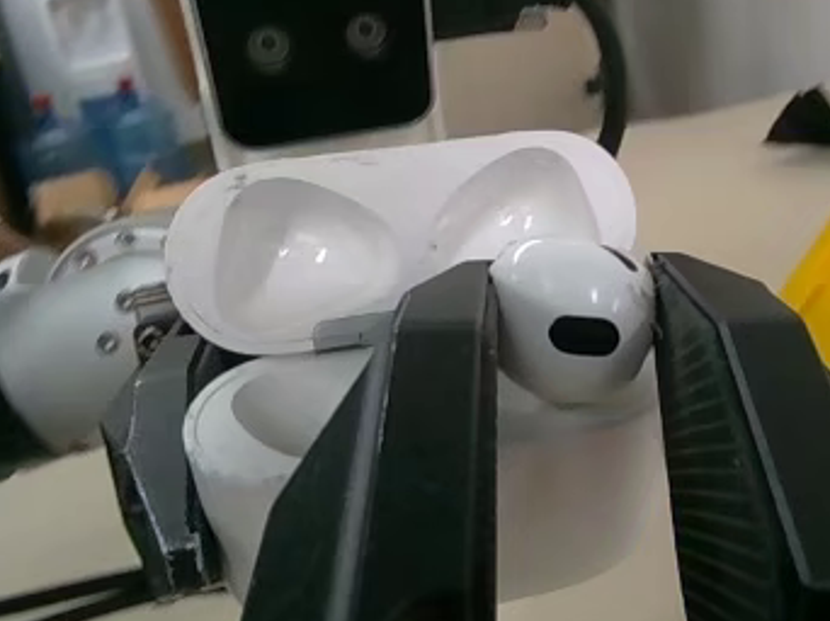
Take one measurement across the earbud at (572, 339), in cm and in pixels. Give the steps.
Real span ≈ 1.7 cm
Opposite edges: (572, 241), (572, 406)
Span in pixels = 406 - 241 = 165 px
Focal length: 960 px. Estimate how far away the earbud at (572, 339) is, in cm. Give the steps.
Distance from the camera = focal length × real span / span in pixels = 960 × 1.7 / 165 = 9.9 cm
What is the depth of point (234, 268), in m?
0.14
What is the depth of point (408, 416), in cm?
6.8
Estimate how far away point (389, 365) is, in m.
0.07
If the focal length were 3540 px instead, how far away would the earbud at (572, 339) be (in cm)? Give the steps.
Distance from the camera = focal length × real span / span in pixels = 3540 × 1.7 / 165 = 36.5 cm
